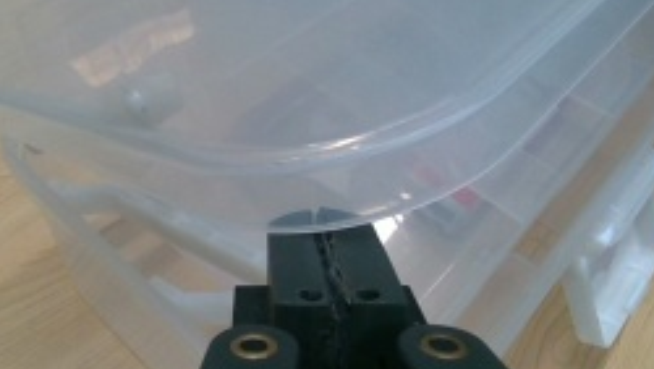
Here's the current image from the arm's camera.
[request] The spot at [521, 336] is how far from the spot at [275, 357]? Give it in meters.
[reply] 0.252 m
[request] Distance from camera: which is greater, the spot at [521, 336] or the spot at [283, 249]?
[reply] the spot at [521, 336]
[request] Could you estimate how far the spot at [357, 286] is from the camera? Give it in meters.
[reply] 0.085 m
